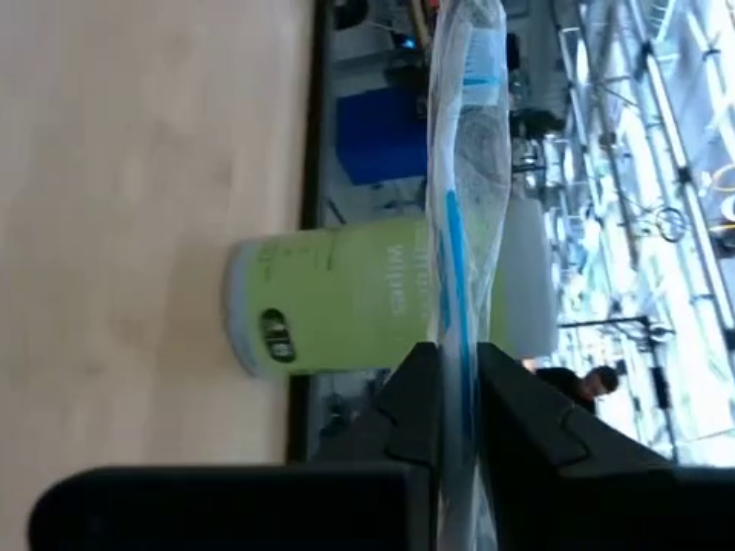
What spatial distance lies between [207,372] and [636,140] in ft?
17.056

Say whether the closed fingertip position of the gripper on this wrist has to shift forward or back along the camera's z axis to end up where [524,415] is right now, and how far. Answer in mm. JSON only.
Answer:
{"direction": "back", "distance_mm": 40}

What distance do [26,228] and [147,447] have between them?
0.122 meters

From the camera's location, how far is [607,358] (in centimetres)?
436.2

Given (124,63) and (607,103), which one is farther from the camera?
(607,103)

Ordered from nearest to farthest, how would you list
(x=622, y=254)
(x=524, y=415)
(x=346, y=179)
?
(x=524, y=415), (x=346, y=179), (x=622, y=254)

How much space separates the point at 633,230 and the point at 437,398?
506.2 cm

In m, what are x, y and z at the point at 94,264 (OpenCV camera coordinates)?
(-0.128, -0.005, 0.240)

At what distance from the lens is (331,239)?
1.089 feet

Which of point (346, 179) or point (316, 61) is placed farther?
point (346, 179)

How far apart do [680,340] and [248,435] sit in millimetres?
4709

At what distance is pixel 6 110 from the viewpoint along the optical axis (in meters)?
0.207

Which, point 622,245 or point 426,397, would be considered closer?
point 426,397

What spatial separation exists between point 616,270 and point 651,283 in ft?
1.147

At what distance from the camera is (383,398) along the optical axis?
7.5 centimetres

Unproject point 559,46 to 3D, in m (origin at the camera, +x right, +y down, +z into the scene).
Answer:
(1.989, -2.368, 4.900)

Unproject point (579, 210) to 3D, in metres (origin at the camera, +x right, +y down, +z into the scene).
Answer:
(2.145, -0.657, 4.789)

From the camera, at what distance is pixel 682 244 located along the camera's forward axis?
401.8 cm

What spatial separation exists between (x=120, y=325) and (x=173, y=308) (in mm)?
43

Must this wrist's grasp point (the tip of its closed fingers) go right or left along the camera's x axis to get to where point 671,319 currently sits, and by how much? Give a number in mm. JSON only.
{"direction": "right", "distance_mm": 2707}

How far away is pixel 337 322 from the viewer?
1.055 ft

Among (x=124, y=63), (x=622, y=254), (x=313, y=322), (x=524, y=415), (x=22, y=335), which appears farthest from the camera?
(x=622, y=254)

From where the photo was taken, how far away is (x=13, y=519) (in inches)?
7.55

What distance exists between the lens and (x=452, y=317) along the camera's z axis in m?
0.103

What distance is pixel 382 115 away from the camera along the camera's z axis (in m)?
3.409

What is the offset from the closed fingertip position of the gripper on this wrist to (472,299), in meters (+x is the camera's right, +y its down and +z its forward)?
(0.005, -0.013, 0.005)

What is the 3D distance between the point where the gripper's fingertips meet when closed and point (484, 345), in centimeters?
1.0
